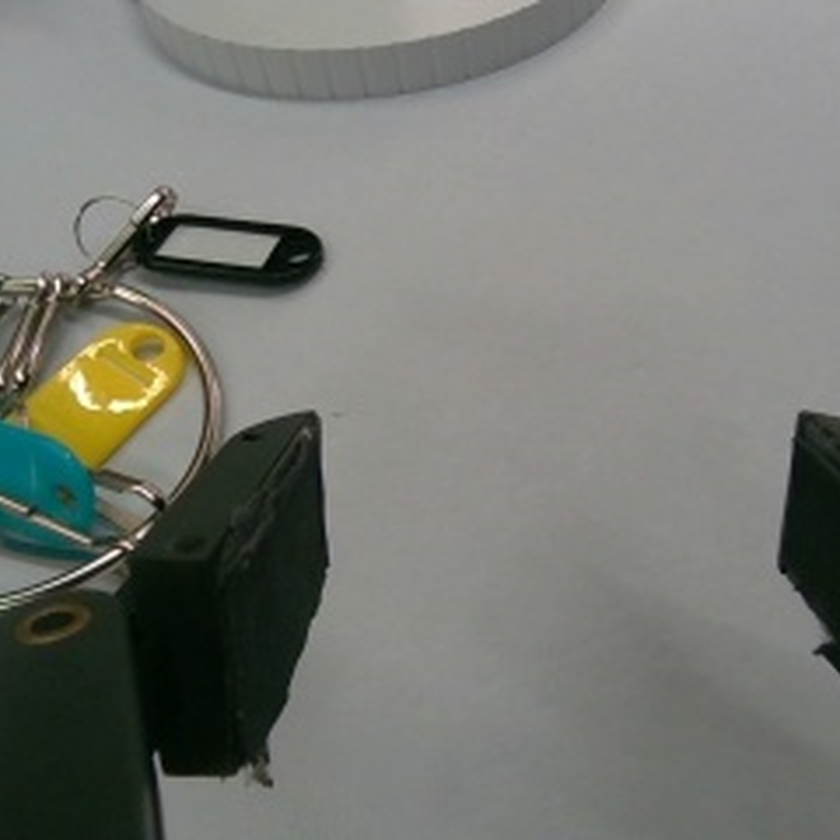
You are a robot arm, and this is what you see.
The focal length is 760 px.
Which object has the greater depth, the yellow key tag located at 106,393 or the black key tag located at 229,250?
black key tag
